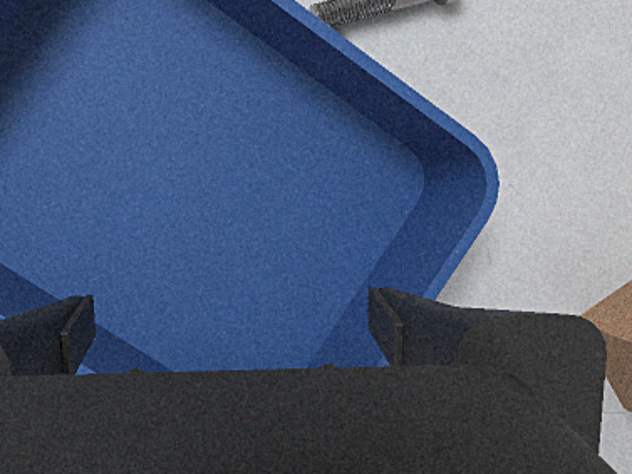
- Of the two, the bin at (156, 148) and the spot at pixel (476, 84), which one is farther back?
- The spot at pixel (476, 84)
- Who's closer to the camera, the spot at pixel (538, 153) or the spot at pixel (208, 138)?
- The spot at pixel (208, 138)
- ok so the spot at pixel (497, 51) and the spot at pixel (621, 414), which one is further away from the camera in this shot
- The spot at pixel (621, 414)
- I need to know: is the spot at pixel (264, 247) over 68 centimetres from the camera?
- No
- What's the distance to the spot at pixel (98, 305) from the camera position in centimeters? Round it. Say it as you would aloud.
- Thirty-three centimetres
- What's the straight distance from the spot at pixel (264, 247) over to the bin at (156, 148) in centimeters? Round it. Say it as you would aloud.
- Nine centimetres
